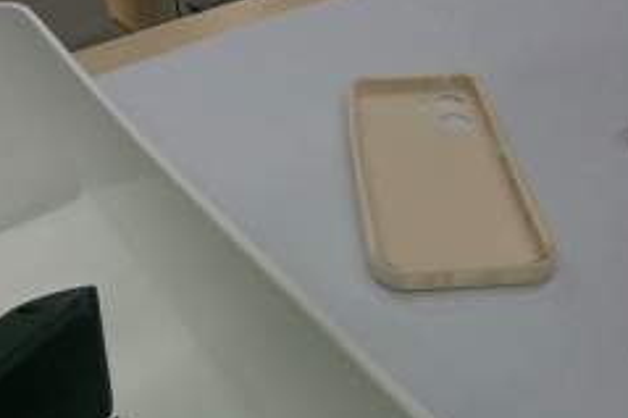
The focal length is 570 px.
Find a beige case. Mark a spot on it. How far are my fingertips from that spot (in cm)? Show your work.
Where the fingertips would meet: pixel (390, 295), depth ~ 11.2 cm
Beige case: pixel (453, 222), depth ~ 27.3 cm
Forward = object depth - fingertip depth = 27.3 - 11.2 = 16.1 cm
Right of the fingertips ~ 4.6 cm
Down from the fingertips ~ -2.6 cm
Total distance = sqrt(forward**2 + right**2 + down**2) = sqrt(16.1**2 + 4.6**2 + (-2.6)**2) = 16.9 cm
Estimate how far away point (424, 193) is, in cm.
28.8
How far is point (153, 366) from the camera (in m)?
0.217
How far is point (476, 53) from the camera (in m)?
0.397
